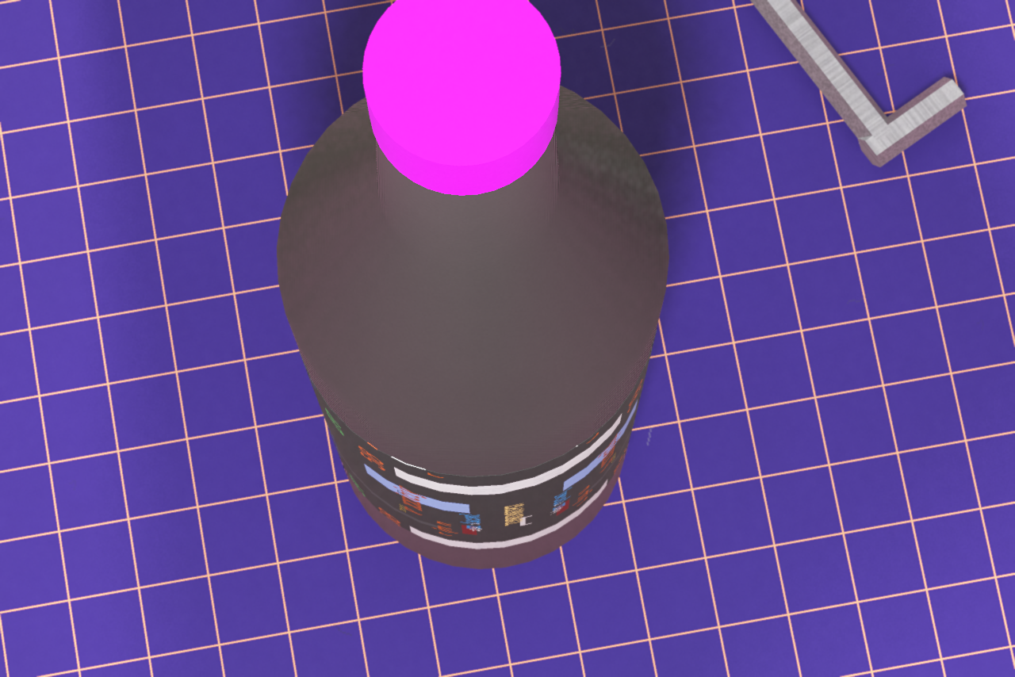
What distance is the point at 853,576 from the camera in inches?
27.39

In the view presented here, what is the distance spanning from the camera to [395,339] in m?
0.492

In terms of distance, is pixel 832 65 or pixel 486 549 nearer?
pixel 486 549

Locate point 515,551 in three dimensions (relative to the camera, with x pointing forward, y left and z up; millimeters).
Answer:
(670, -2, -53)

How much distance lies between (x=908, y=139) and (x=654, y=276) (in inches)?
8.54

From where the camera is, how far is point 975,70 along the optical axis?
72.4 centimetres

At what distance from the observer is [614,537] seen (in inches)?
27.48

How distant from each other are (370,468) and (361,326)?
0.320ft

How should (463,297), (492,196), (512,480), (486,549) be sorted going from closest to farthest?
(492,196) → (463,297) → (512,480) → (486,549)

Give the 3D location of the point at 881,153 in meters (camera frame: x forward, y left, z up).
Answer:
(0.711, -0.098, 0.049)

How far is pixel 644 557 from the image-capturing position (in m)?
0.697

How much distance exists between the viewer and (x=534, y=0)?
729mm

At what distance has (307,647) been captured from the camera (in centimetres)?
69.2

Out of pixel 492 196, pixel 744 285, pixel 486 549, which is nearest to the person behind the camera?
pixel 492 196

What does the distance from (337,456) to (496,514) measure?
10.8 cm

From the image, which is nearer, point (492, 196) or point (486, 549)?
point (492, 196)

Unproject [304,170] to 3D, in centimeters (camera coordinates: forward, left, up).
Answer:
(52.1, 3.9, 3.2)

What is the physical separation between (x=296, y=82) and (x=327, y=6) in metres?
0.023

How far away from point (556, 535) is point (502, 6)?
0.276 m

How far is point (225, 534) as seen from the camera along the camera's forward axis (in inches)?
27.49

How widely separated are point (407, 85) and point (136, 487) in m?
0.312

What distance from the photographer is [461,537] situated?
25.23 inches

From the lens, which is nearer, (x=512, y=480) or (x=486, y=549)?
(x=512, y=480)
